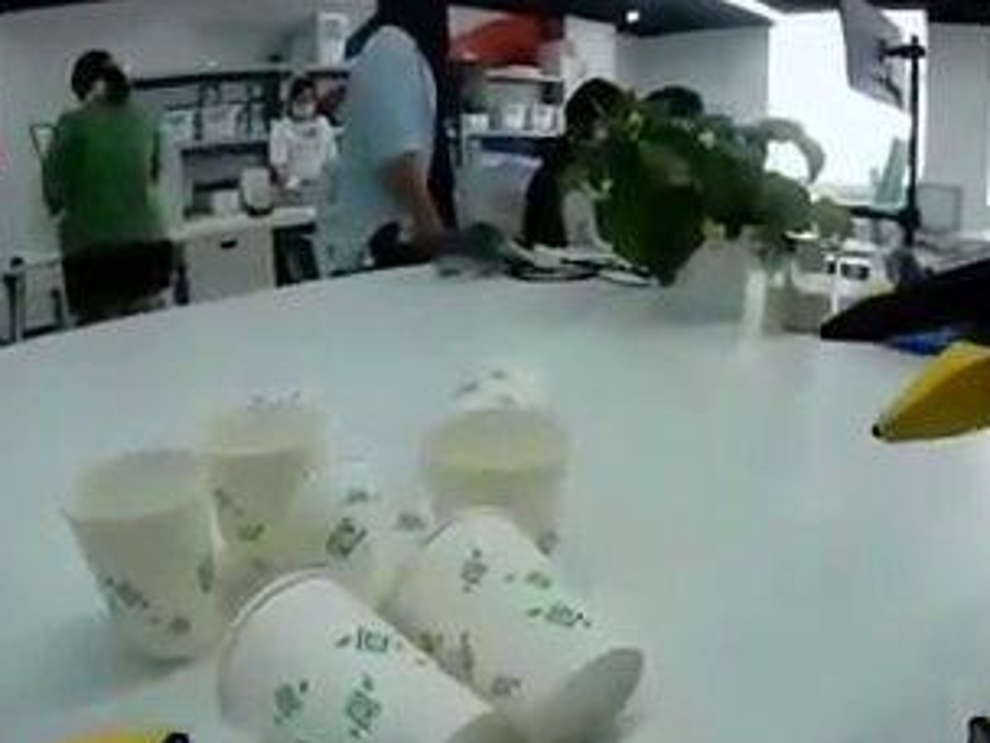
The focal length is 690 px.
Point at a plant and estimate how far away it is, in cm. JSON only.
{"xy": [672, 177], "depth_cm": 80.2}
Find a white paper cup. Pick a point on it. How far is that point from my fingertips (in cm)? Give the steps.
Where the fingertips would meet: pixel (562, 679), depth ≈ 12.4 cm
White paper cup: pixel (483, 454), depth ≈ 30.4 cm
Ahead = object depth - fingertip depth = 30.4 - 12.4 = 18.0 cm
Right of the fingertips ≈ -3.8 cm
Down from the fingertips ≈ -3.2 cm
Total distance = sqrt(ahead^2 + right^2 + down^2) = sqrt(18.0^2 + (-3.8)^2 + (-3.2)^2) = 18.7 cm
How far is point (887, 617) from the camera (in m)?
0.31
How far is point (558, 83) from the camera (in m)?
5.99
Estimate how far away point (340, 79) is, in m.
4.95
